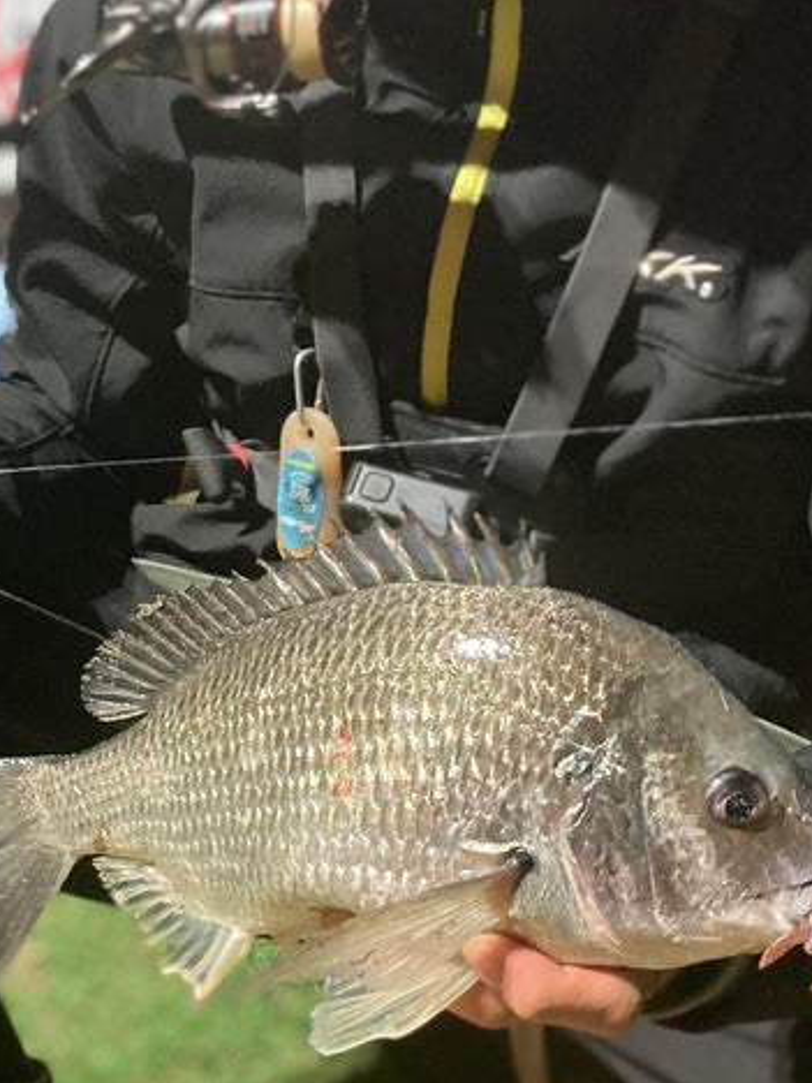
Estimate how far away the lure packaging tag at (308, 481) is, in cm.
93.6
